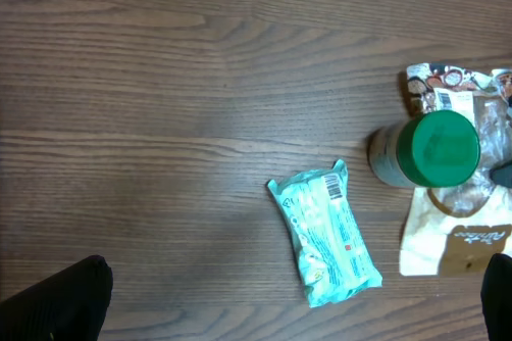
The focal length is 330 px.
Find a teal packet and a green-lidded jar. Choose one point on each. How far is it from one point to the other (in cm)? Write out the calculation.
Teal packet: at (338, 270), depth ≈ 30.9 cm
Green-lidded jar: at (423, 150), depth ≈ 26.6 cm
Offset across the image ≈ 12.7 cm
Depth offset = 30.9 − 26.6 = 4.3 cm
Distance = √(offset across the image² + depth offset²) = √(12.7² + 4.3²) = 13.4 cm
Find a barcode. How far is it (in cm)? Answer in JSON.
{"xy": [330, 178], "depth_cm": 32.0}
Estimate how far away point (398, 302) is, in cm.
34.8
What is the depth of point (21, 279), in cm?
28.5
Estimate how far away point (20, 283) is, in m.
0.285
